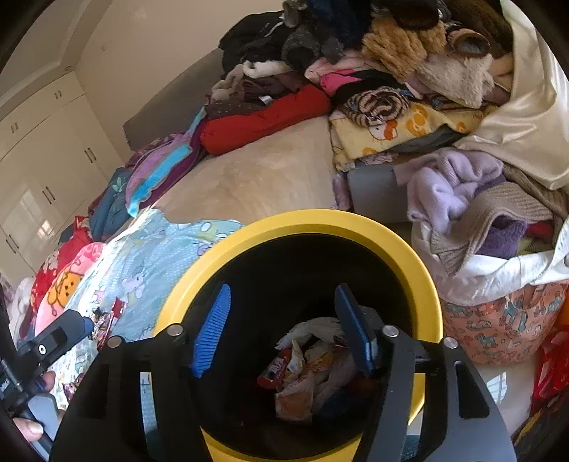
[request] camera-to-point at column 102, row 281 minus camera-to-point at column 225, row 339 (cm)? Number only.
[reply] 12.9
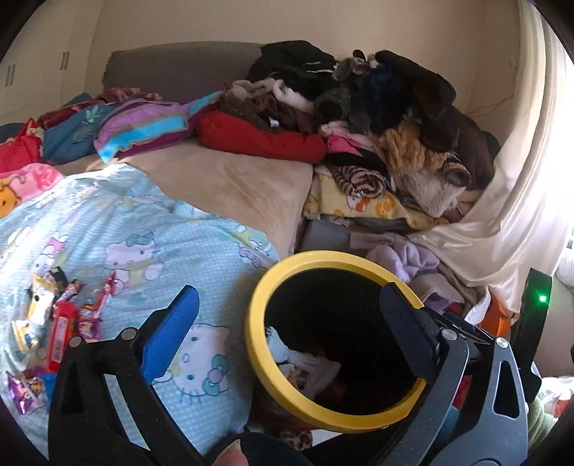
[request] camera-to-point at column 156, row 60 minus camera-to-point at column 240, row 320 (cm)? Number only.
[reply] 86.4
